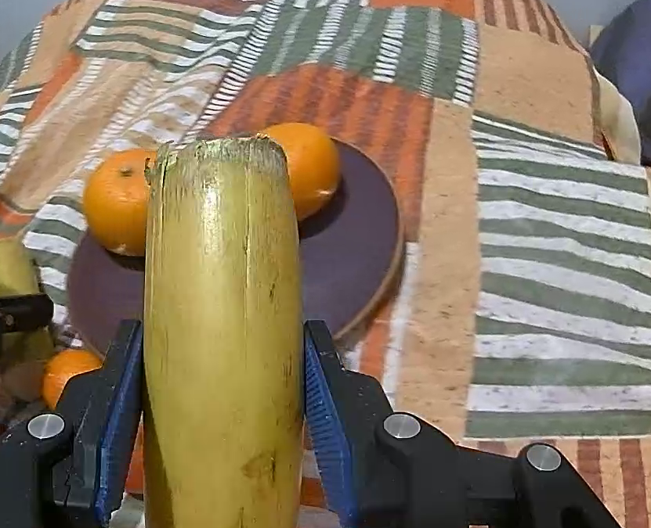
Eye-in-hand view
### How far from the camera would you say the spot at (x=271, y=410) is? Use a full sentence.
The spot at (x=271, y=410) has a depth from the camera of 97 millimetres.

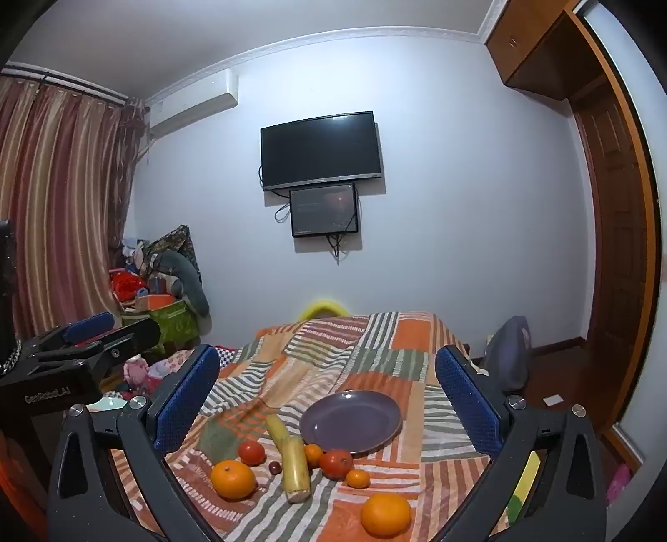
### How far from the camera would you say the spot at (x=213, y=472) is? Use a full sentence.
The spot at (x=213, y=472) has a depth from the camera of 268 millimetres.

